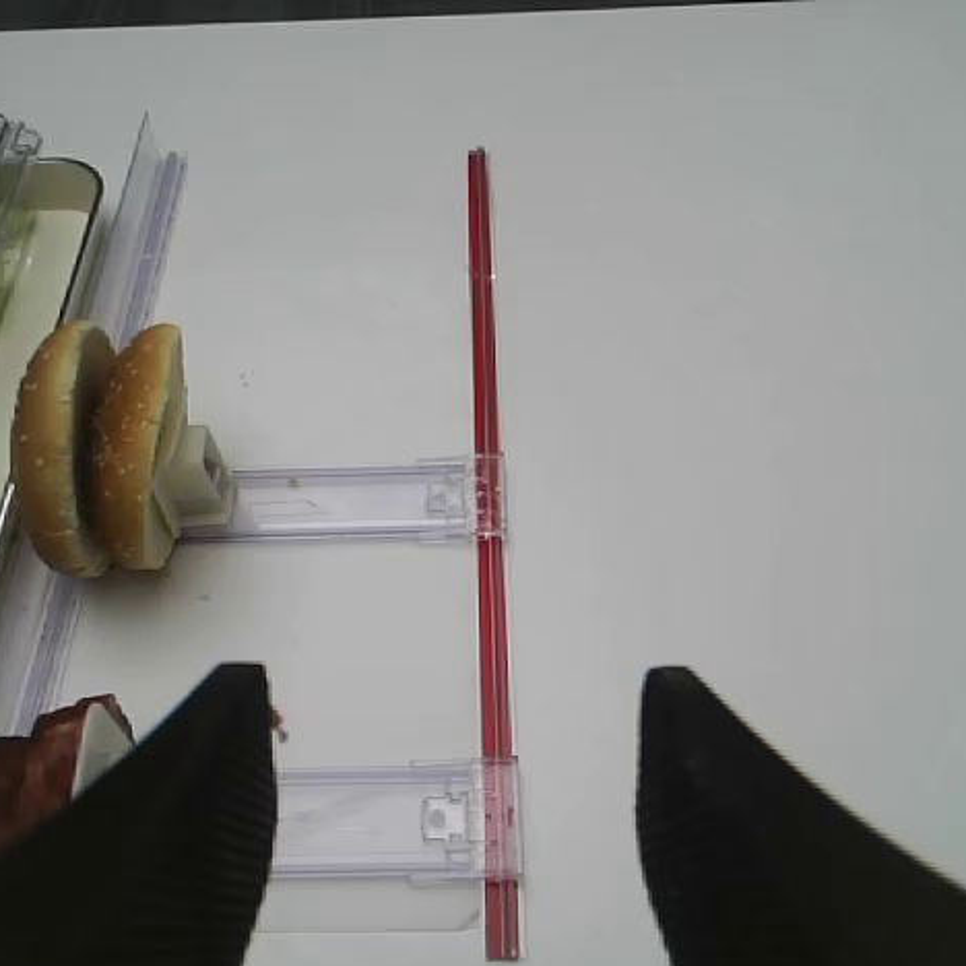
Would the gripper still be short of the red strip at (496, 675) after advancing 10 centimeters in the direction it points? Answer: Yes.
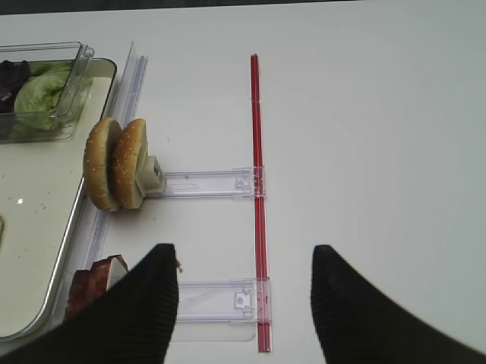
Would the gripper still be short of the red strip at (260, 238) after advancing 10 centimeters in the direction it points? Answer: Yes.
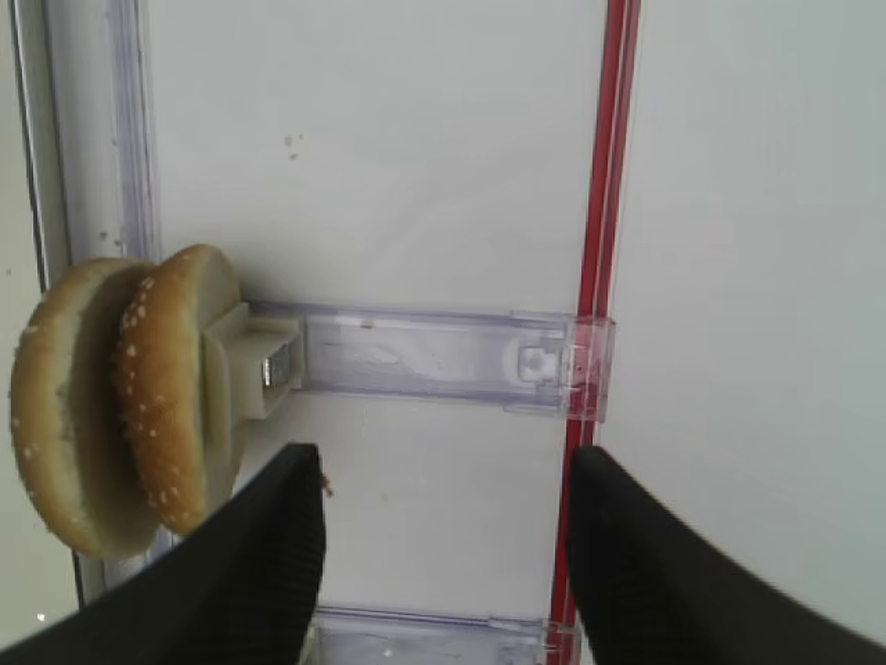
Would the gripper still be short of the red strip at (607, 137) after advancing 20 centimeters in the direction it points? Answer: No.
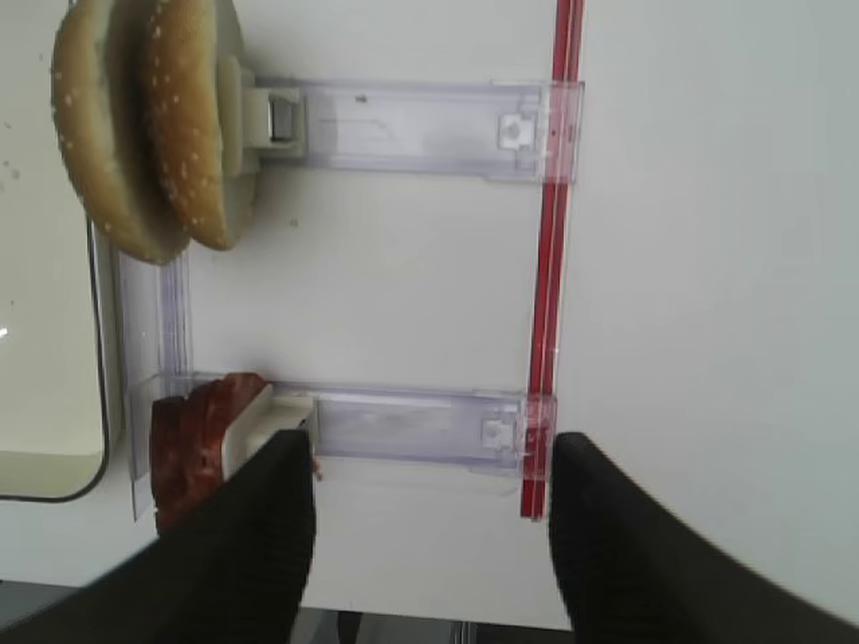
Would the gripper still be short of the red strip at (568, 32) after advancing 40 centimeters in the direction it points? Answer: No.
